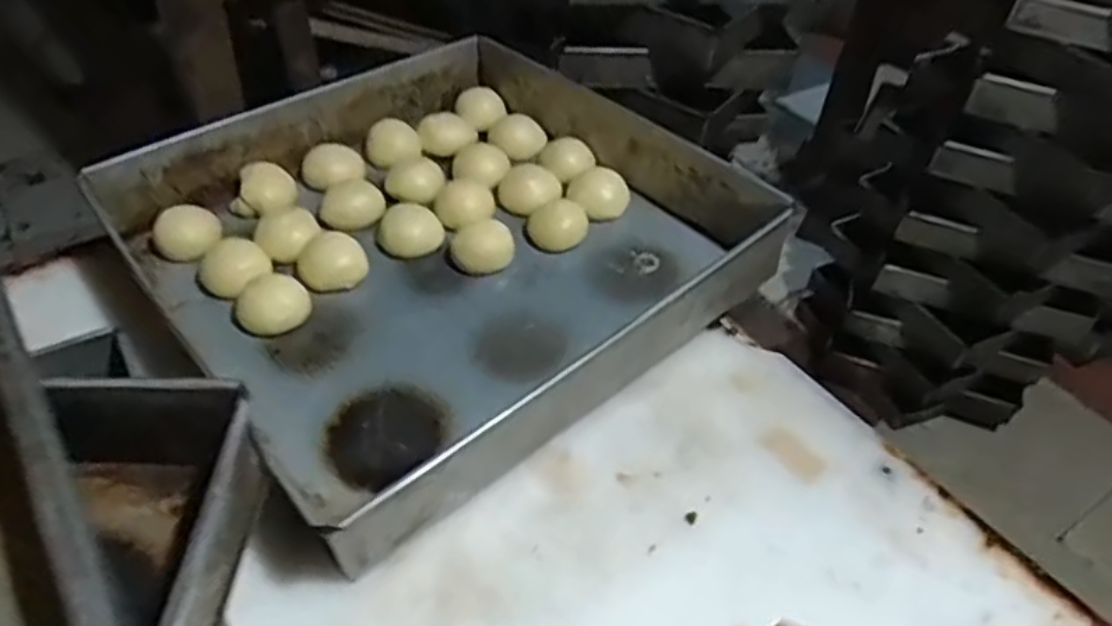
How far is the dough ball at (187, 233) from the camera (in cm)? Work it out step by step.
Endpoints: (151, 233), (223, 233)
Real span ≈ 6.0 cm
Span in the image = 223 - 151 = 72 px
Focal length ≈ 780 px
Depth = focal length · real span / span in the image = 780 · 6.0 / 72 = 65.0 cm
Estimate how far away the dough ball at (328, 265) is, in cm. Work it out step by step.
Endpoints: (296, 263), (369, 263)
Real span ≈ 6.1 cm
Span in the image = 369 - 296 = 73 px
Depth = focal length · real span / span in the image = 780 · 6.1 / 73 = 65.2 cm
